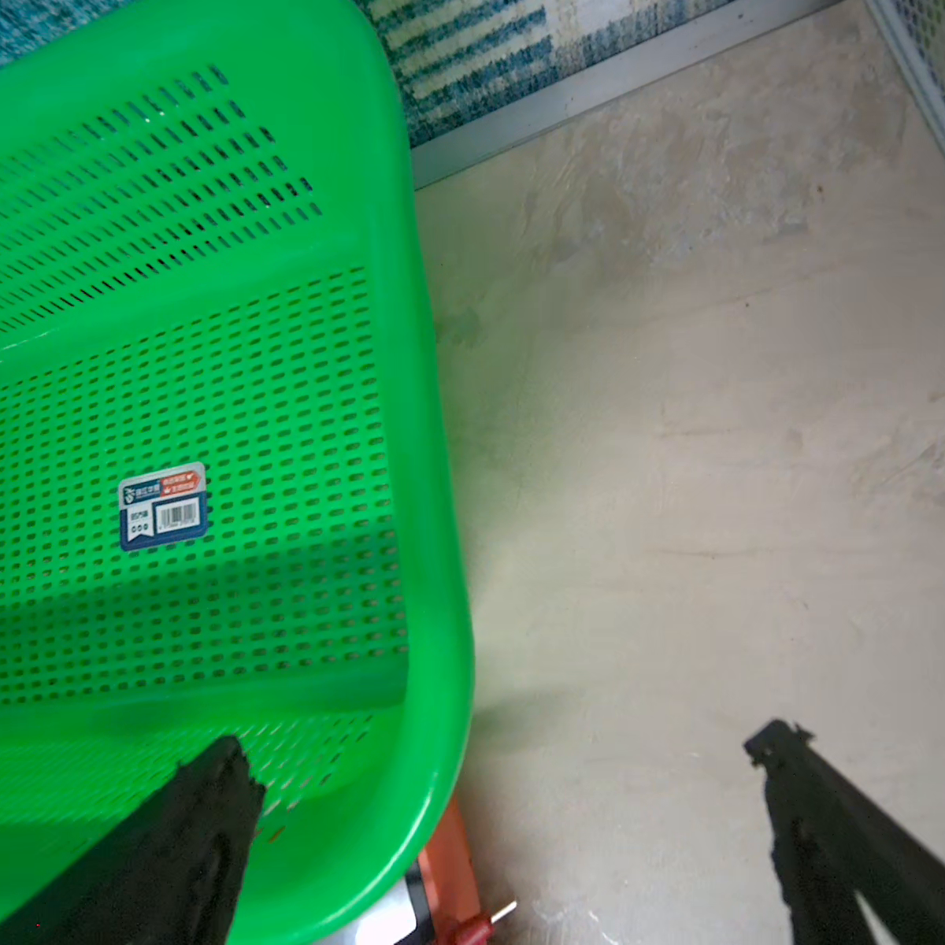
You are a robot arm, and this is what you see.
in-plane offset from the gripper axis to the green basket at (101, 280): 203 mm to the left and 48 mm up
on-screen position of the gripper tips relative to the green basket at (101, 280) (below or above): below
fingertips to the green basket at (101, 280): 297 mm
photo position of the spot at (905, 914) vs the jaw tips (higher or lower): lower
